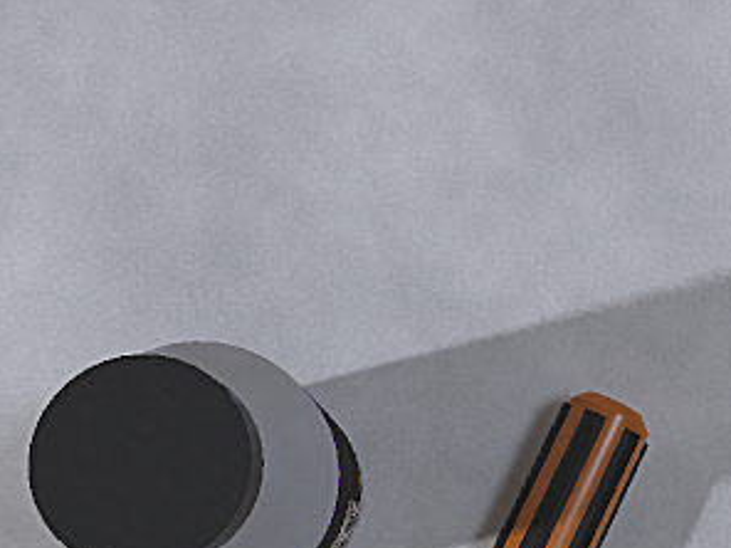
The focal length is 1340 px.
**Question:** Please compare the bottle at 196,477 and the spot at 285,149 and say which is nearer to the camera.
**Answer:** The bottle at 196,477

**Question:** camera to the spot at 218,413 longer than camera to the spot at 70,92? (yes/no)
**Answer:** No

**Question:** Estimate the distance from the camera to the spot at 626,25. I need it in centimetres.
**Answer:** About 34.4 centimetres

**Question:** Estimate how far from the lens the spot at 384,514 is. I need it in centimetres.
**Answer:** About 32.4 centimetres

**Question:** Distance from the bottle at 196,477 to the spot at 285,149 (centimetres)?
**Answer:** About 16.3 centimetres

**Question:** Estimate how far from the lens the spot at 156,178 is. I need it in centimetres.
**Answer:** About 34.3 centimetres

